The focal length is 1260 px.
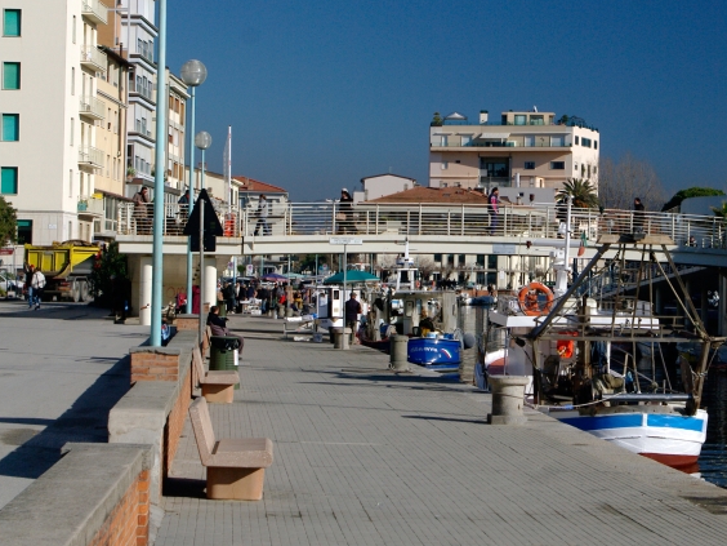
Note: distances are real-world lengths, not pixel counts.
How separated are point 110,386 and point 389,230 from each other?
109ft

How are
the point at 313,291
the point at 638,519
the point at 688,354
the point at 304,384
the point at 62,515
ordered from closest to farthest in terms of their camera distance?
1. the point at 62,515
2. the point at 638,519
3. the point at 304,384
4. the point at 688,354
5. the point at 313,291

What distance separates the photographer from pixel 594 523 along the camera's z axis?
1101 centimetres

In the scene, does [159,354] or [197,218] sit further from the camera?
[197,218]

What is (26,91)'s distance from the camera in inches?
2872

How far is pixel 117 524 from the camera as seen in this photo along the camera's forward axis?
7.15m

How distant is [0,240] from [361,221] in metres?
22.2

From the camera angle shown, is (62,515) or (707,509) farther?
(707,509)

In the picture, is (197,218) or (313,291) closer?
(197,218)

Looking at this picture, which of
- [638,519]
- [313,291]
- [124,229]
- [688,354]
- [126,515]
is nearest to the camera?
[126,515]

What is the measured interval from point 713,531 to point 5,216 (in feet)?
201

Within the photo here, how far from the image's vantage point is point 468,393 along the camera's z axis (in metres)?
25.0

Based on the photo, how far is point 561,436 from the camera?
56.5 feet

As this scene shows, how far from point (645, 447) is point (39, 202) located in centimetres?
5743

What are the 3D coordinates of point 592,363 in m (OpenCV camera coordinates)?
(5.56, 2.20, 30.36)

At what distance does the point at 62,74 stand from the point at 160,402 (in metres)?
65.2

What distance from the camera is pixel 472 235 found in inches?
1977

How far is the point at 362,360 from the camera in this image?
3516 centimetres

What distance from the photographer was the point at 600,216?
54916mm

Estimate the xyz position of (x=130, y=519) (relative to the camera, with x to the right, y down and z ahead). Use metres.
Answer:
(-1.44, 1.53, 8.03)

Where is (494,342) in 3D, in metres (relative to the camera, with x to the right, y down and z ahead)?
(3.30, 1.76, 31.68)

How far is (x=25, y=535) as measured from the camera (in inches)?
216

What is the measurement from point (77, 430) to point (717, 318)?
5526 centimetres
